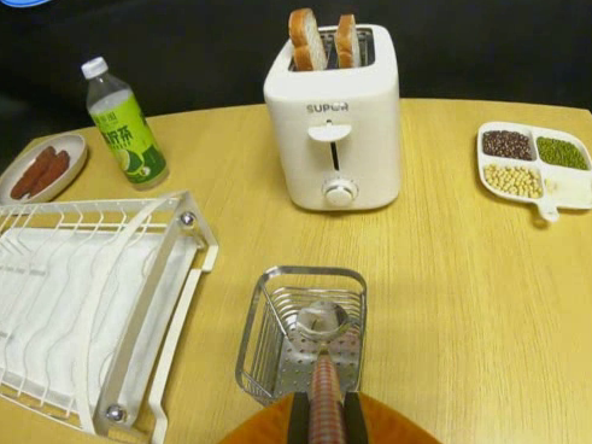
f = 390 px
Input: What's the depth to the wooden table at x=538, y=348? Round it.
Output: 26 cm
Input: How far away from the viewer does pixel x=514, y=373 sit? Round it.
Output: 25 cm
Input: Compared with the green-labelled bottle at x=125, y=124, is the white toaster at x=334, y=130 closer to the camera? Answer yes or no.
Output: Yes
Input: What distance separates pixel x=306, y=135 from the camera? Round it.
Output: 34 cm
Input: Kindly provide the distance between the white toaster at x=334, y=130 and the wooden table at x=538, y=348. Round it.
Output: 27 cm
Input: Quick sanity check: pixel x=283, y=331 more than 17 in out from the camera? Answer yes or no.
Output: No
